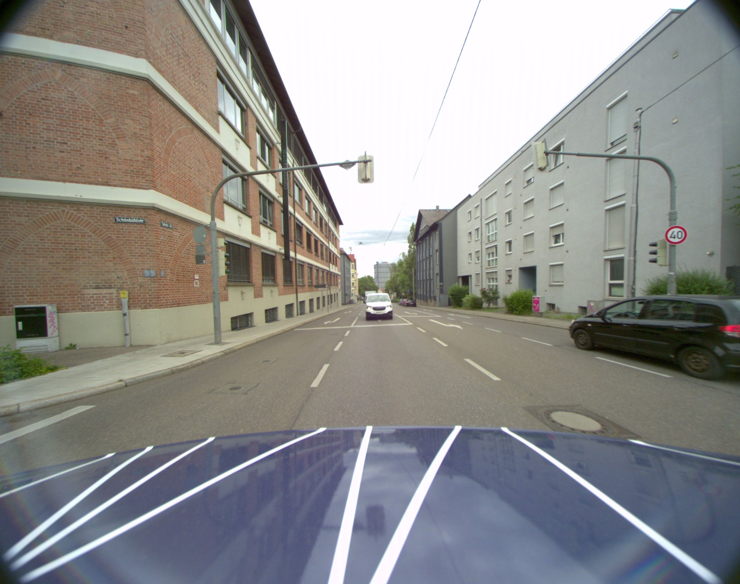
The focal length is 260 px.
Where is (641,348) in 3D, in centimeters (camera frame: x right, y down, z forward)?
(569, 119, 548)

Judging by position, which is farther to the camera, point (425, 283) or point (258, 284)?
point (425, 283)

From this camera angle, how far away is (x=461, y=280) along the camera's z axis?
38.9 metres

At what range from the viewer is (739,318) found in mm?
4702

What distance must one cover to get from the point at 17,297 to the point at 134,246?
2832 millimetres

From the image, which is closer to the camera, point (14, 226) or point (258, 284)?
point (14, 226)

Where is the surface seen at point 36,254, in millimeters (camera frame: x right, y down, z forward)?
(-8682, -959, 6867)

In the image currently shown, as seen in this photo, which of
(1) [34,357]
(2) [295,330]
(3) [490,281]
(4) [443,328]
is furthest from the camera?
(3) [490,281]

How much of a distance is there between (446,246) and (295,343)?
1331 inches

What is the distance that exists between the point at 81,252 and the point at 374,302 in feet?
50.0

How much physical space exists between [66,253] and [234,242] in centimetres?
592

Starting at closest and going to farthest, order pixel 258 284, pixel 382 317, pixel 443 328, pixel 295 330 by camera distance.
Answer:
1. pixel 443 328
2. pixel 295 330
3. pixel 258 284
4. pixel 382 317

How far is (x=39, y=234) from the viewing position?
6.87m

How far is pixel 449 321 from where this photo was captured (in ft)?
55.1

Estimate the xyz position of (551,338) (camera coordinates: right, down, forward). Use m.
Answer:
(6.74, 1.73, 9.71)

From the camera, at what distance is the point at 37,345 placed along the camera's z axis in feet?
21.7

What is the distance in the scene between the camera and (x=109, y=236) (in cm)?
740

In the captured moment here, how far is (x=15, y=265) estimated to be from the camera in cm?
676

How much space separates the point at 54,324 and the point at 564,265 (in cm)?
2442

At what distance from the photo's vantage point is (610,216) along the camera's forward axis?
14454mm

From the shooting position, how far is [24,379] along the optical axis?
488 centimetres

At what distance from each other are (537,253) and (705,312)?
1672cm

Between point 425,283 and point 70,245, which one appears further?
point 425,283
